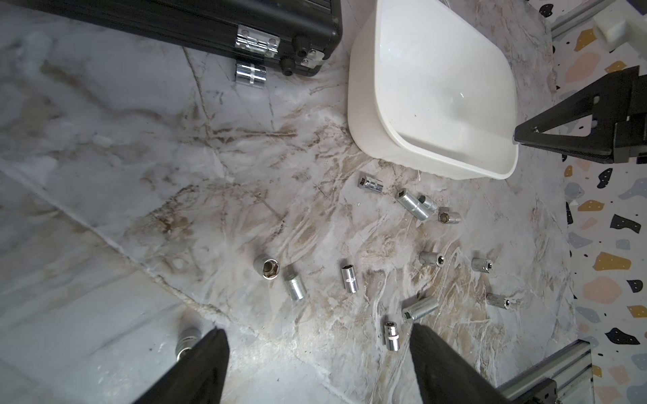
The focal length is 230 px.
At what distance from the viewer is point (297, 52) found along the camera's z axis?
7.30 inches

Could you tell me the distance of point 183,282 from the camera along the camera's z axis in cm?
17.9

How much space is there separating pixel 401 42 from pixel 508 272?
0.391 m

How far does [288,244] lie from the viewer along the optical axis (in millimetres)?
220

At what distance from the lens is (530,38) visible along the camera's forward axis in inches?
19.56

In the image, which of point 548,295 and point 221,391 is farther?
point 548,295

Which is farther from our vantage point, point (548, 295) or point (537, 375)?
point (548, 295)

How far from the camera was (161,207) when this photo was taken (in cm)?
17.6

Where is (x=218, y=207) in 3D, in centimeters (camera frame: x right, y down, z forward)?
(-8.6, -0.2, 19.4)

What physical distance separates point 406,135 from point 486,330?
0.311 m

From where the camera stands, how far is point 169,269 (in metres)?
0.176

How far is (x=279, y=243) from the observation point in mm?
216

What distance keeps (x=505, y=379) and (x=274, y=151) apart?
0.492m

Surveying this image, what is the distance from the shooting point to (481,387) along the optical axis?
0.201 feet

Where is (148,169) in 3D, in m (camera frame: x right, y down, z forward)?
(-0.131, -0.030, 0.174)

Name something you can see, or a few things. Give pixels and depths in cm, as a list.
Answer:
- stray socket [250,73]: 20.0 cm

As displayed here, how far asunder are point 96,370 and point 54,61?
0.198 metres

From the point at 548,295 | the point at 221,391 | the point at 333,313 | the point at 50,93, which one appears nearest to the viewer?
the point at 221,391
